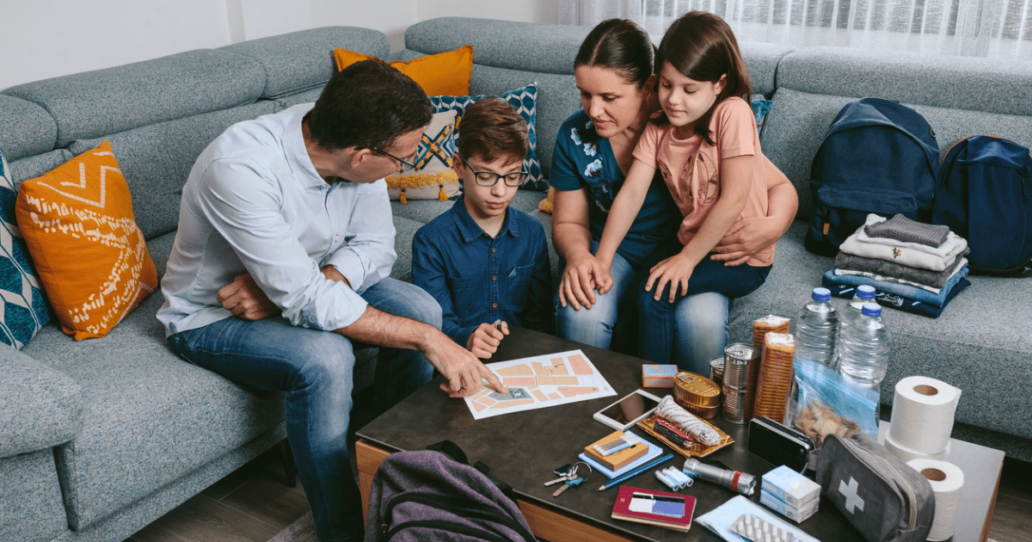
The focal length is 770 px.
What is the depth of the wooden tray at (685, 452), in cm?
123.5
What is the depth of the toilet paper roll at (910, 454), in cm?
116.8
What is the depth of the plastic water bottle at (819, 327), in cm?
133.9
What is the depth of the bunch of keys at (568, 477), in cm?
117.5
